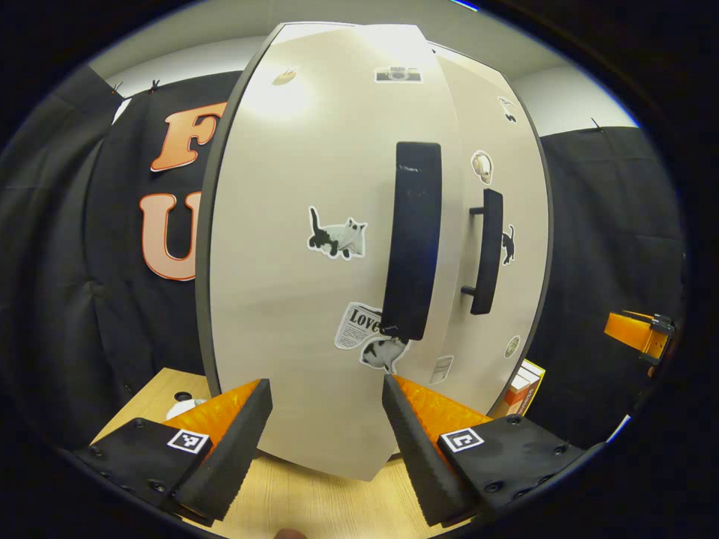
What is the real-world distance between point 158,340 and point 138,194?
2.022 feet

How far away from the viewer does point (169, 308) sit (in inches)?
24.14

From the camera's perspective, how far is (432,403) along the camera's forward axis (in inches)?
4.01

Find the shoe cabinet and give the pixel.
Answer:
[492,112]

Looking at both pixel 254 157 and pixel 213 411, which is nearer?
pixel 213 411

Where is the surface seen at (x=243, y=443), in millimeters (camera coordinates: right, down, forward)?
(-48, 89, 70)

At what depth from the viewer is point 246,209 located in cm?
23.3

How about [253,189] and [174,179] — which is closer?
[253,189]

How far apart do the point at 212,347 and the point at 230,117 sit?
0.35 meters

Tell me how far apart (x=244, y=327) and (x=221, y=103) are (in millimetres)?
901

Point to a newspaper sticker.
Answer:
(359,327)

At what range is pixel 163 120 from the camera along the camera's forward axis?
19.39 inches

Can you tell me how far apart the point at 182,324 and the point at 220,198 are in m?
0.67

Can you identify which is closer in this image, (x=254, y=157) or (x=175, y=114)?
(x=254, y=157)

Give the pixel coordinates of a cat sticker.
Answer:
(338,234)

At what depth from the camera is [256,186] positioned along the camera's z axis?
230 mm

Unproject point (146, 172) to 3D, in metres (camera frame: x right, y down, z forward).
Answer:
(-0.715, -0.394, 0.512)

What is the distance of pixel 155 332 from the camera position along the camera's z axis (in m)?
0.61

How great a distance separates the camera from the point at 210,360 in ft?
0.86

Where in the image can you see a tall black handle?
(411, 239)

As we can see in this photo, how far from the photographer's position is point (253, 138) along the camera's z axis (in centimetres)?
22.1
